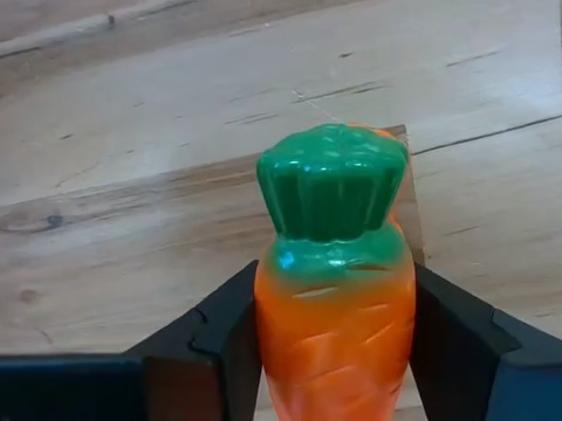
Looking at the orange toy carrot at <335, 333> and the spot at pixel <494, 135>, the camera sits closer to the orange toy carrot at <335, 333>.
